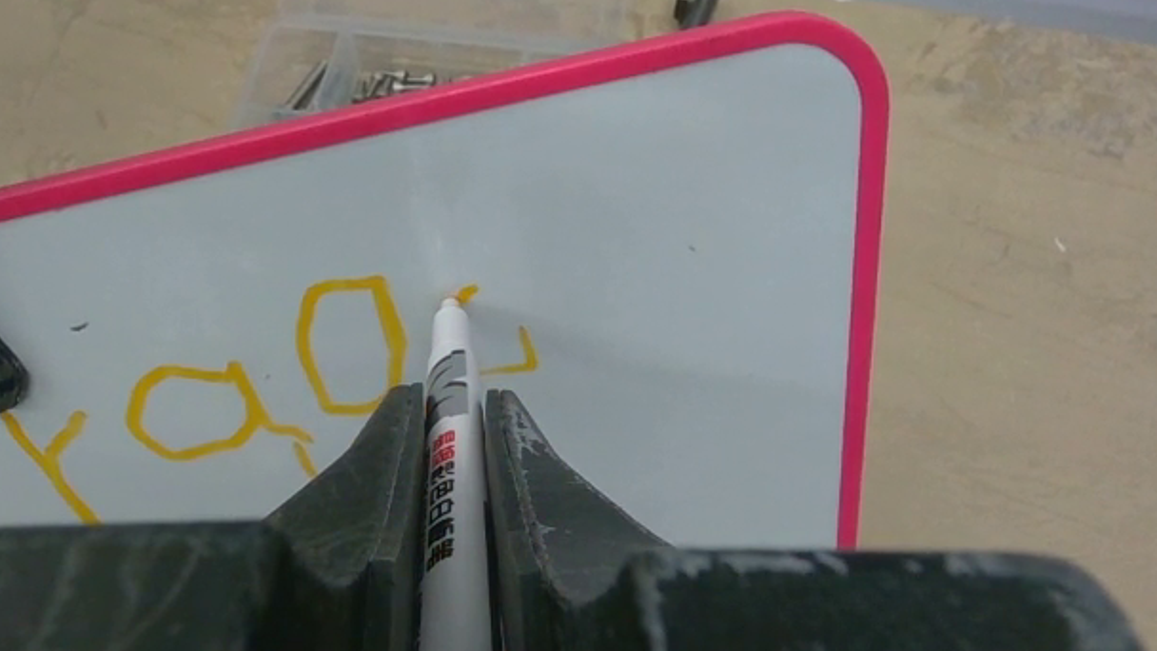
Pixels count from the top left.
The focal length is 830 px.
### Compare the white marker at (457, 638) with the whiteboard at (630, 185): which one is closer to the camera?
The white marker sits closer.

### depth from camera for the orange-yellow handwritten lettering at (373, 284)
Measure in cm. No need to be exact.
Around 19 cm.

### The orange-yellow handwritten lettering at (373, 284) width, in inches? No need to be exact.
The orange-yellow handwritten lettering at (373, 284): about 1 in.

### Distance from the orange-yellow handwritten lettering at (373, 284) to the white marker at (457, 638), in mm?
Approximately 109 mm.

